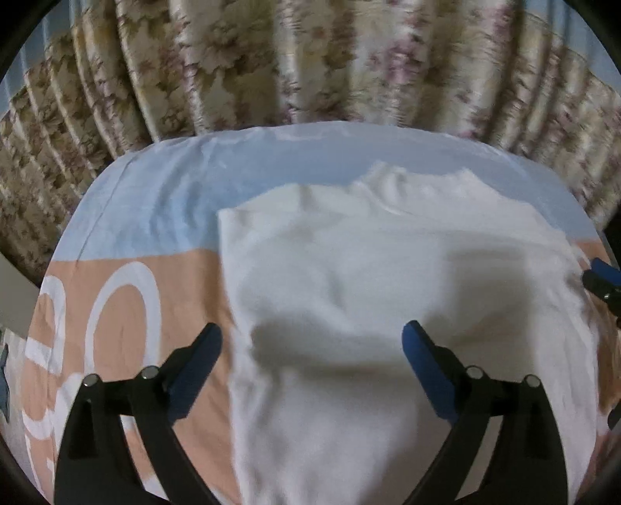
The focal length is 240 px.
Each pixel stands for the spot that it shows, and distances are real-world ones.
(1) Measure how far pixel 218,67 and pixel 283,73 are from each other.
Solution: That's roughly 144 millimetres.
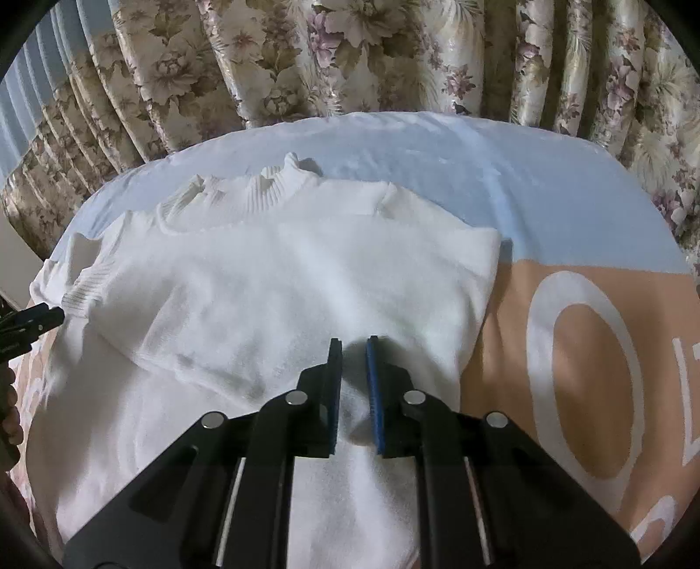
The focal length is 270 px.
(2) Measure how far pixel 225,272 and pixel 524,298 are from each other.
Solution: That's roughly 191 millimetres.
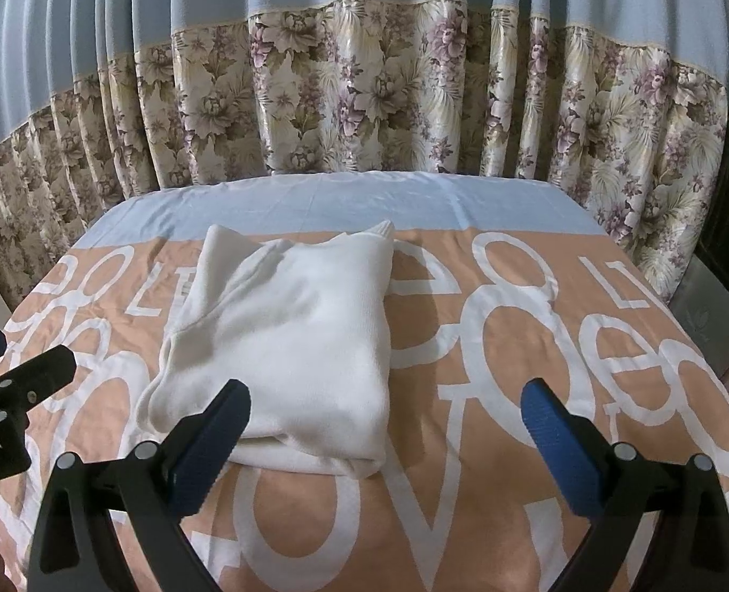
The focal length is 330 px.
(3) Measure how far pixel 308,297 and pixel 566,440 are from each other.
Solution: That's roughly 231 millimetres.
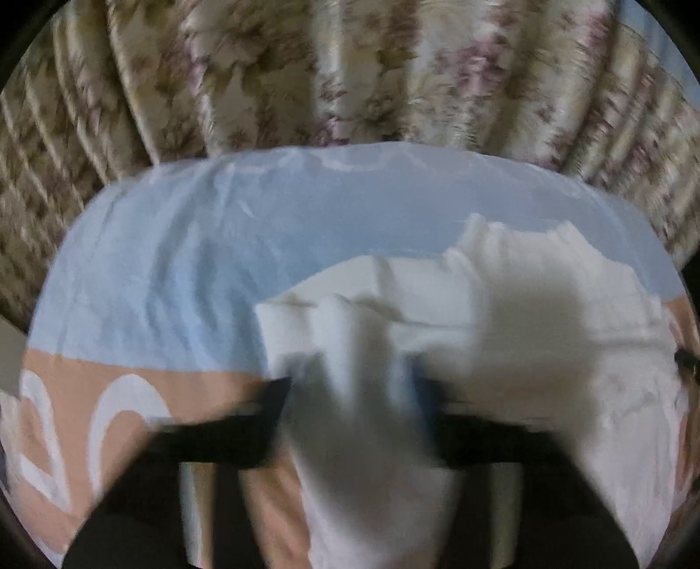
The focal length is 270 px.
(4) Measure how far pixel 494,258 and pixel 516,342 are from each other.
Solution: That's roughly 67 millimetres.
